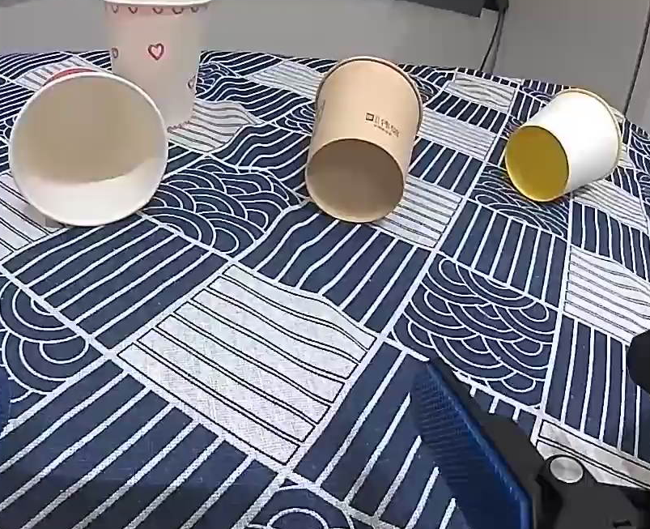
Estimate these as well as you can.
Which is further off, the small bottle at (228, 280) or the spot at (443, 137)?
small bottle not found
